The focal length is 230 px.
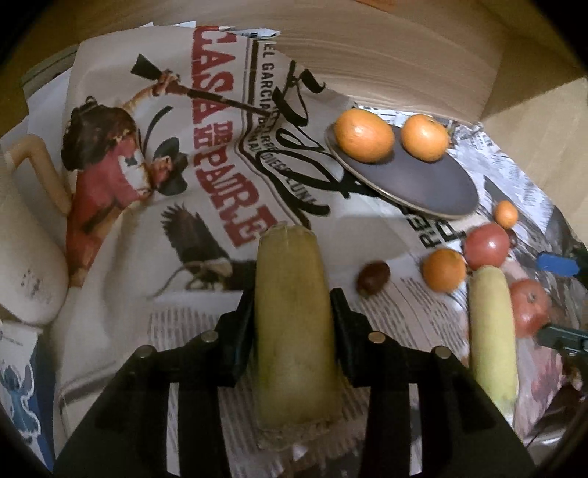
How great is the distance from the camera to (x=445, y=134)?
217 millimetres

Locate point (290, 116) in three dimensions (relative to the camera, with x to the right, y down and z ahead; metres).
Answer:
(-0.005, -0.145, 0.243)

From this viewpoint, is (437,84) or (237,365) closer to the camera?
(237,365)

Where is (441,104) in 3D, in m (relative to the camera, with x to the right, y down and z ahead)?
(0.297, -0.267, 0.324)

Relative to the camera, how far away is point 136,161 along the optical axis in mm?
150

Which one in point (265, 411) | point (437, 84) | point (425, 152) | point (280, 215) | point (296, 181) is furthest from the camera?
point (437, 84)

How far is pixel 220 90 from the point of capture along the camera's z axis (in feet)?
0.535

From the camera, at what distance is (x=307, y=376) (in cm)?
7.2

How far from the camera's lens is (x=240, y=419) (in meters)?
0.077

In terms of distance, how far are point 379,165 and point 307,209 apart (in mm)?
106

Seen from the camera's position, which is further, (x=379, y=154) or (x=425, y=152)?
(x=425, y=152)

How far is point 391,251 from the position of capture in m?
0.161

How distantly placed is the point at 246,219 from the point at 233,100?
0.116 m

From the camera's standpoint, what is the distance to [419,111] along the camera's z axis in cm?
33.8

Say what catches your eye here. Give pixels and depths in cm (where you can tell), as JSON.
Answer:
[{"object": "long yellow-green fruit", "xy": [294, 324], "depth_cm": 8.4}, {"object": "cream mug", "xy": [25, 257]}, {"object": "blue-and-white box", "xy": [19, 386]}]

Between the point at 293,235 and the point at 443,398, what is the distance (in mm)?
102

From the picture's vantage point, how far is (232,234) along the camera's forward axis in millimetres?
155

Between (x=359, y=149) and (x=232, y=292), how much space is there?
6.54 inches
